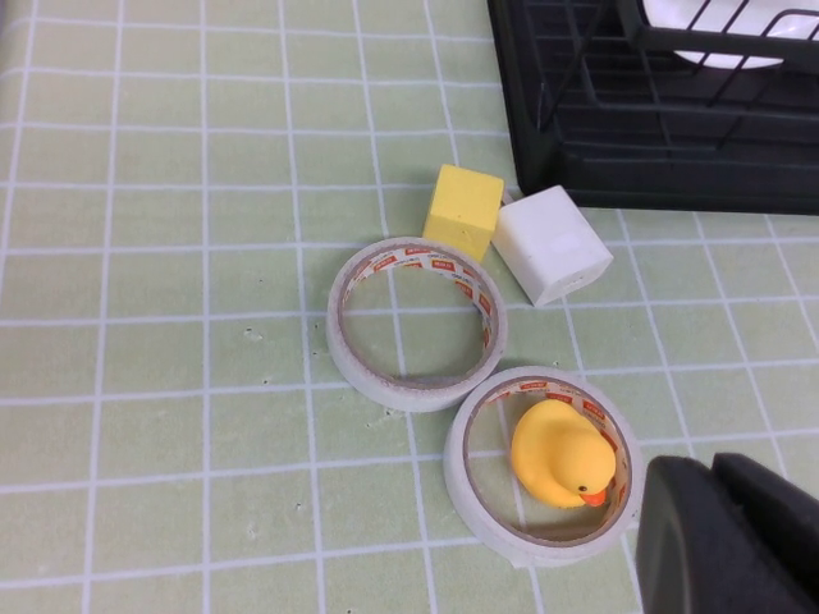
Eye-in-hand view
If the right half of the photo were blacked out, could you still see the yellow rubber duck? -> no
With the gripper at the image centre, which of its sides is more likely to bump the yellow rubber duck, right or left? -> right
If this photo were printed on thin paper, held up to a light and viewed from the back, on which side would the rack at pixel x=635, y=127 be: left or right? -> left
